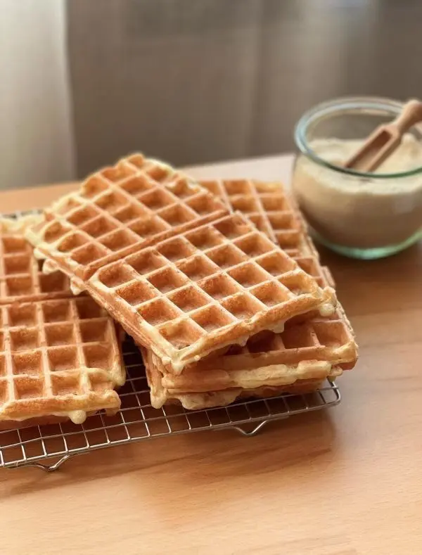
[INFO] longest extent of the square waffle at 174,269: 19.5 cm
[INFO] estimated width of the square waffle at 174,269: 10.7 cm
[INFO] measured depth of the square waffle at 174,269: 75.7 cm
